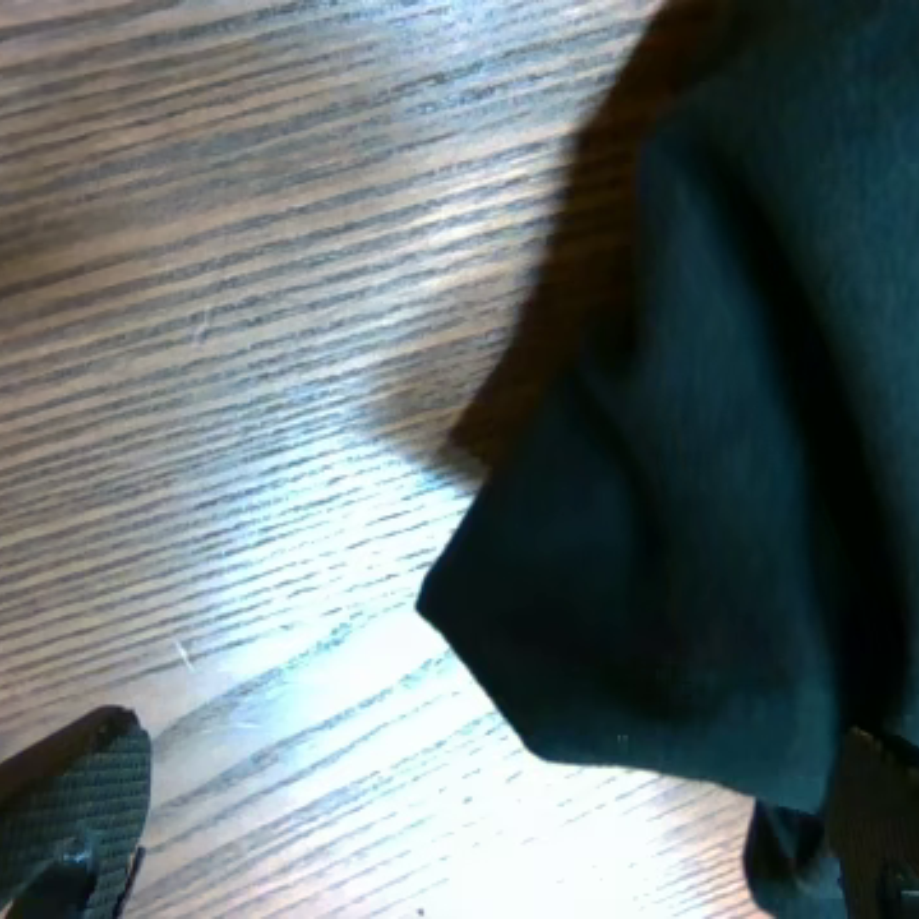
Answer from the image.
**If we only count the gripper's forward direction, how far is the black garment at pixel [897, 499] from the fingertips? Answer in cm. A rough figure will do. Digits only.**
5

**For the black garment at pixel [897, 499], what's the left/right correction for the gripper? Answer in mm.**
right by 67

